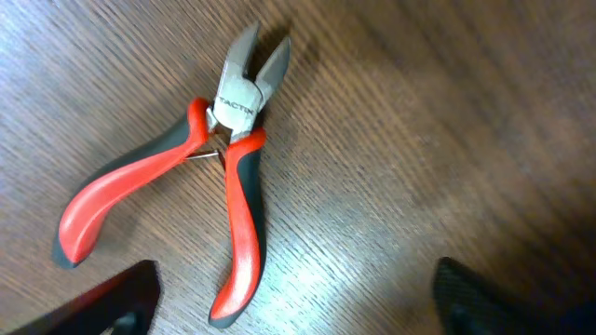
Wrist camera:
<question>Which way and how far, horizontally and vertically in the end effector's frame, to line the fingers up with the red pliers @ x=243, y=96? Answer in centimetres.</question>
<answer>1.5cm left / 5.3cm up.</answer>
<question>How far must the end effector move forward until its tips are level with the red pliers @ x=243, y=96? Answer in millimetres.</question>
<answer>15mm.</answer>
